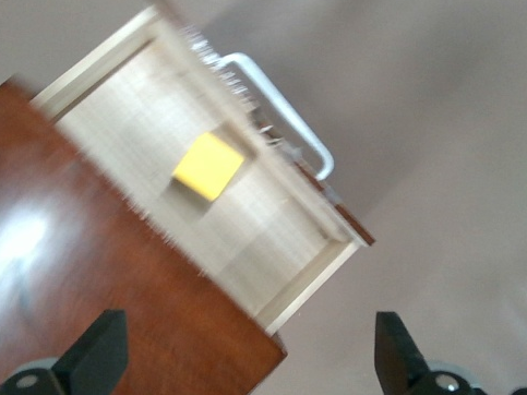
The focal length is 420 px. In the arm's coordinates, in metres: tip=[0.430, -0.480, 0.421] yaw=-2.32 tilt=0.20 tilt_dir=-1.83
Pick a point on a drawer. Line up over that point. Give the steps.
Drawer: pixel (284, 258)
Going straight down, the gripper lands at: (220, 232)
Error right in the picture ~ 0.072 m
Error up in the picture ~ -0.032 m
Picture right, in the arm's axes = (cos(yaw), sin(yaw)) = (cos(-2.32), sin(-2.32)) = (-0.681, -0.732)
Picture up, in the arm's axes = (-sin(yaw), cos(yaw)) = (0.732, -0.681)
Move = error right * picture right + error up * picture up = 0.072 * (-0.681, -0.732) + (-0.032) * (0.732, -0.681) = (-0.072, -0.031) m
Goal = tip + move = (0.430, -0.480) + (-0.072, -0.031) = (0.358, -0.511) m
Distance to move = sqrt((-0.072)**2 + (-0.031)**2) = 0.078 m
Already lined up (within 0.02 m)? 0.078 >= 0.02, so no
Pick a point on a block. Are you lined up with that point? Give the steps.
Block: pixel (210, 166)
Going straight down, the gripper lands at: (220, 232)
Error right in the picture ~ -0.011 m
Error up in the picture ~ 0.072 m
Picture right, in the arm's axes = (cos(yaw), sin(yaw)) = (cos(-2.32), sin(-2.32)) = (-0.681, -0.732)
Picture up, in the arm's axes = (-sin(yaw), cos(yaw)) = (0.732, -0.681)
Move = error right * picture right + error up * picture up = -0.011 * (-0.681, -0.732) + 0.072 * (0.732, -0.681) = (0.060, -0.041) m
Goal = tip + move = (0.430, -0.480) + (0.060, -0.041) = (0.490, -0.521) m
Distance to move = sqrt(0.060**2 + (-0.041)**2) = 0.073 m
Lined up (within 0.02 m)? 0.073 >= 0.02, so no
